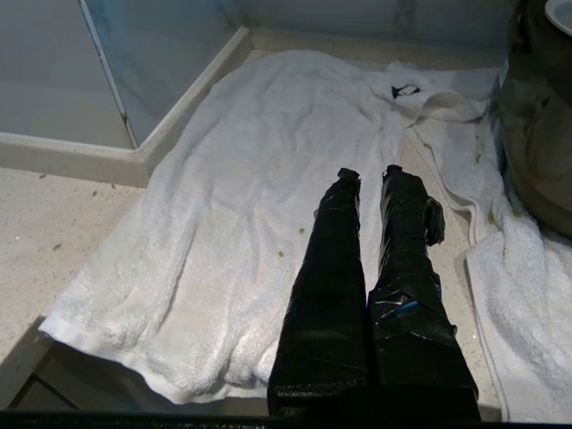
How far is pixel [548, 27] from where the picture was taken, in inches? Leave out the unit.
15.6
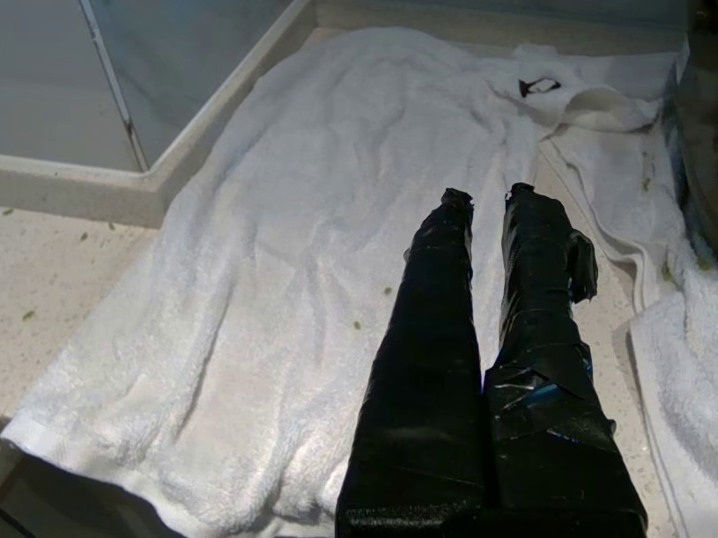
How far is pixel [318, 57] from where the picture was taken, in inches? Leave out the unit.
27.1
